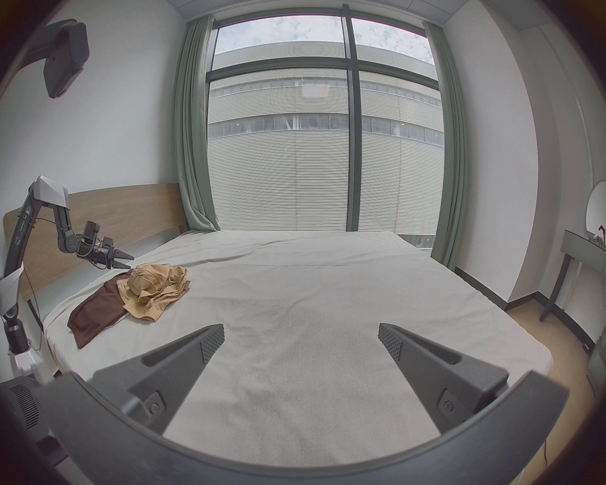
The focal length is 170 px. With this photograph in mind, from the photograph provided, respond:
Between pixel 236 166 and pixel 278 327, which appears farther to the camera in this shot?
pixel 236 166

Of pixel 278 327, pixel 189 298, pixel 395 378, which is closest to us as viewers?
pixel 395 378

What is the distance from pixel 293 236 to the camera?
4.309ft

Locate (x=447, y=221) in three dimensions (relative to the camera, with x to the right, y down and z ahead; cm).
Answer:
(140.7, -19.8, 130.0)

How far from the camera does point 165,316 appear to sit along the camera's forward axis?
422mm

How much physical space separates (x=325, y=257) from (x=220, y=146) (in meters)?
1.404

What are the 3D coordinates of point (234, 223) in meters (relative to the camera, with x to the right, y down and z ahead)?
(-0.666, -0.182, 1.543)

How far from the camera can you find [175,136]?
111.8 cm

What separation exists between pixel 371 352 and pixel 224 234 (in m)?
1.382

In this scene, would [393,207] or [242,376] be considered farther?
[393,207]

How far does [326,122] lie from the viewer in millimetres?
1313

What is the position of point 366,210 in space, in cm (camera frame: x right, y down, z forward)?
(58.0, -29.4, 145.5)

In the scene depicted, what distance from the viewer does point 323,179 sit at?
57.78 inches

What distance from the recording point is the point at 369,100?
1.170 metres

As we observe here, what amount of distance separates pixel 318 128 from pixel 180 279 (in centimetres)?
154.1

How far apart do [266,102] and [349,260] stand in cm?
155.2

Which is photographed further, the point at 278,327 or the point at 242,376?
the point at 278,327

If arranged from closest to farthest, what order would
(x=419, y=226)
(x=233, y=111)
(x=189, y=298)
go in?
(x=189, y=298)
(x=233, y=111)
(x=419, y=226)

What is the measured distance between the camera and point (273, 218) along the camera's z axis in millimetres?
1549

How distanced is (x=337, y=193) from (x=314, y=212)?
0.277 m

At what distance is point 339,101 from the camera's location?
1253 mm

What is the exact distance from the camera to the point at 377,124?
1.231 metres

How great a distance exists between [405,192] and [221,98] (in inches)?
78.88
